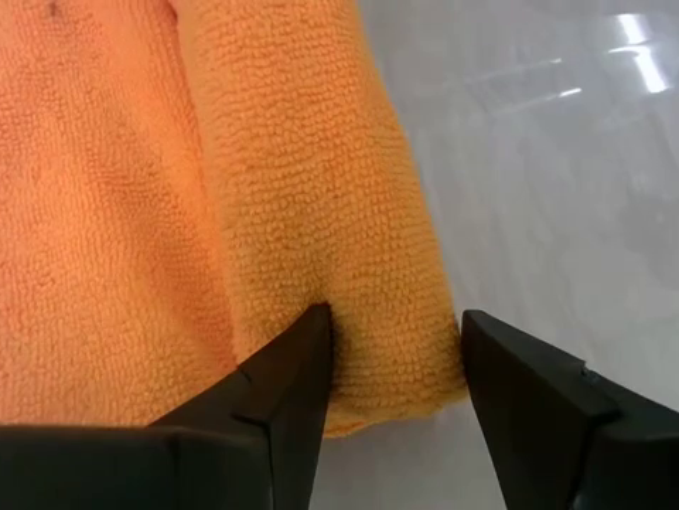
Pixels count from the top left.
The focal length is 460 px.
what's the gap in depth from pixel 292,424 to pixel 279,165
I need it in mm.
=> Approx. 35 mm
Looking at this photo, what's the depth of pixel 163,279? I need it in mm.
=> Approx. 119 mm
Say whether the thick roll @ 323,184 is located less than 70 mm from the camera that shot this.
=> Nope
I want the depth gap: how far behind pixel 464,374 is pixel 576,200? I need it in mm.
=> Approx. 29 mm
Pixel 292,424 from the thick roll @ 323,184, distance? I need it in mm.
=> Approx. 54 mm
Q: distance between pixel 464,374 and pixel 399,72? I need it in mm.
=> Approx. 92 mm
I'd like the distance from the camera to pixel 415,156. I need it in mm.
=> Approx. 133 mm
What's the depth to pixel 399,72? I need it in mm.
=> Approx. 141 mm
